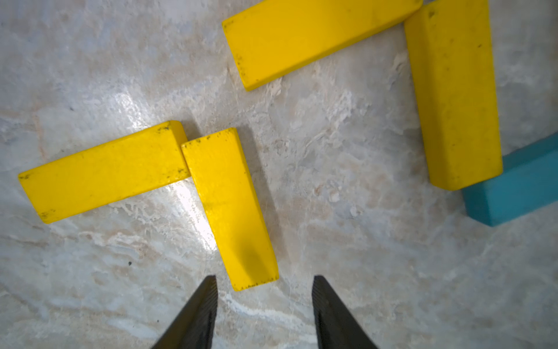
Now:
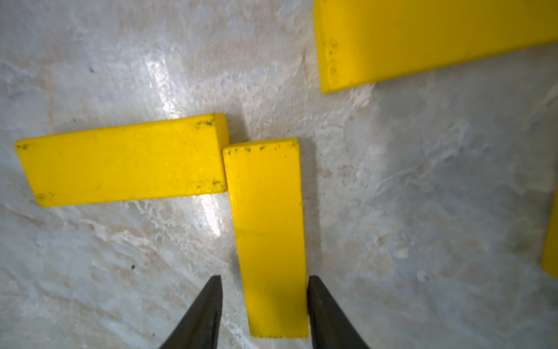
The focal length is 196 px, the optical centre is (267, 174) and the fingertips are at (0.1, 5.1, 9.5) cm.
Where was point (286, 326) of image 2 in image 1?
[259, 273]
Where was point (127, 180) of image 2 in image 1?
[112, 184]
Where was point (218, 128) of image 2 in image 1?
[174, 130]
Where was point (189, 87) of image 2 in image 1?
[150, 106]
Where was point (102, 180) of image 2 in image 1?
[92, 189]
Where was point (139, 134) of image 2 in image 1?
[116, 146]
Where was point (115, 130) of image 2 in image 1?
[97, 148]
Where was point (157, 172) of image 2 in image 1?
[135, 172]
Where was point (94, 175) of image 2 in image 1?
[86, 186]
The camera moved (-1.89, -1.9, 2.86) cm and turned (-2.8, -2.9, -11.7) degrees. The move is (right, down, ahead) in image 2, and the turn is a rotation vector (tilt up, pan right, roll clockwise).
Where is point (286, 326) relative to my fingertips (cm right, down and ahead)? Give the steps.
Match in image 1: (259, 273)
Lens distortion: small
Without the rotation = (259, 273) rotated by (2.8, 2.9, 11.7) degrees = (250, 258)
Disparity in y = 258 - 326 = -68 px
Pixels from centre = 258 - 174 = 84 px
Depth = (focal length × move down - pixels from centre × move ahead) / disparity = (196 × (-1.9) - 84 × 2.86) / (-68) = (-372.4 - 240.24) / (-68) = -612.64 / (-68) = 9.0 cm
Right of the camera ≈ 0.9 cm
Down from the camera ≈ 6.5 cm
From the fingertips = (right, down, depth) - fingertips = (0.9, 6.5, 9.0) - (0.1, 5.1, 9.5) = (0.8, 1.4, -0.5) cm
Between the fingers? maybe
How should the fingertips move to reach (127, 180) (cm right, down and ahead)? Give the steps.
Match in image 1: (112, 184)
Lens distortion: small
Without the rotation = (112, 184) rotated by (2.8, 2.9, 11.7) degrees = (129, 145)
Disparity in y = 145 - 180 = -35 px
Pixels from centre = 145 - 174 = -29 px
Depth = (focal length × move down - pixels from centre × move ahead) / disparity = (196 × (-1.9) - (-29) × 2.86) / (-35) = (-372.4 - (-82.94)) / (-35) = -289.46 / (-35) = 8.3 cm
Right of the camera = (x - centre x) × depth / focal length = (127 - 267) × 8.3 / 196 = -5.9 cm
Down from the camera = (y - centre y) × depth / focal length = (180 - 174) × 8.3 / 196 = 0.3 cm
From the fingertips = (right, down, depth) - fingertips = (-5.9, 0.3, 8.3) - (0.1, 5.1, 9.5) = (-6.0, -4.8, -1.2) cm
Between the fingers? no
